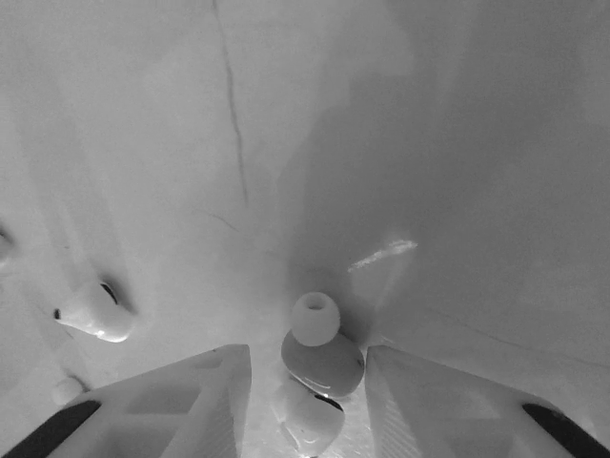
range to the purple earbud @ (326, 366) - 9 cm
